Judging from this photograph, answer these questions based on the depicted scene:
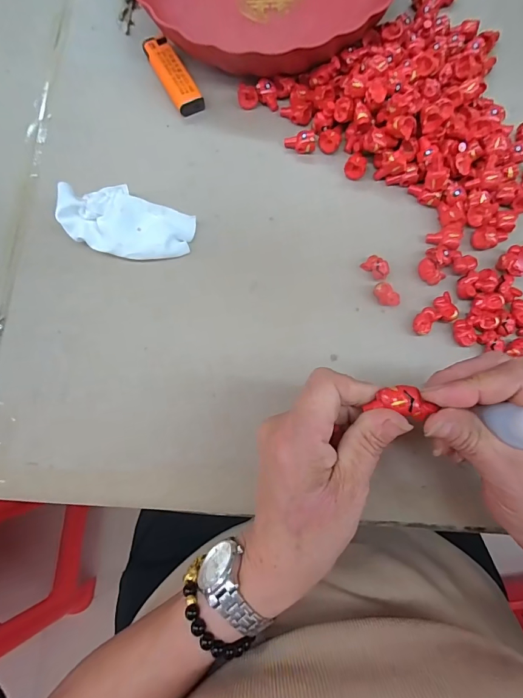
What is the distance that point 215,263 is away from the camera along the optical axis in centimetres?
30.1

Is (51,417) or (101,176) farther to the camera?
(101,176)

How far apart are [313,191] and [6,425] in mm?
299

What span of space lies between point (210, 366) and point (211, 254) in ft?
0.296

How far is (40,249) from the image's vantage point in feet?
0.996

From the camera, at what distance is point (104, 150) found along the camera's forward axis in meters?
0.321

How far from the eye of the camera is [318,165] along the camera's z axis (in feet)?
1.047

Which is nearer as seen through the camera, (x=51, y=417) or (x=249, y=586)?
(x=249, y=586)

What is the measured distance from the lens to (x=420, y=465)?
0.887 feet

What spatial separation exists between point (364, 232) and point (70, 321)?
24.3 centimetres

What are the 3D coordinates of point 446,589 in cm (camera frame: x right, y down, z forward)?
(14.2, 18.5, 29.2)

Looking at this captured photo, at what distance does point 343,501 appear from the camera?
0.197 m

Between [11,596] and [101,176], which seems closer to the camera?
[101,176]

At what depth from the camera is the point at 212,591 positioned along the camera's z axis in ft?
0.694

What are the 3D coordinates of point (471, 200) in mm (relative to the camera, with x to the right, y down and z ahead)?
(165, -116, 298)

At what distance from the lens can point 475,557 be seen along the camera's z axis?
1.126ft

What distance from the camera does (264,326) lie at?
29.2 cm

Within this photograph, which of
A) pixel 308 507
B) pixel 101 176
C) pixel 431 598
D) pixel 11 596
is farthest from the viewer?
pixel 11 596

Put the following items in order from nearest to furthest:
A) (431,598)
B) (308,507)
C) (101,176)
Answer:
1. (308,507)
2. (431,598)
3. (101,176)

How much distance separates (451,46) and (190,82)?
9.07 inches

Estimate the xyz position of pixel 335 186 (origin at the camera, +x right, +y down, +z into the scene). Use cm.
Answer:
(6.1, -13.5, 31.5)

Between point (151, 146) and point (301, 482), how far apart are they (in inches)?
11.65

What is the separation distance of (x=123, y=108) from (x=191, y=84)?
6.3 cm
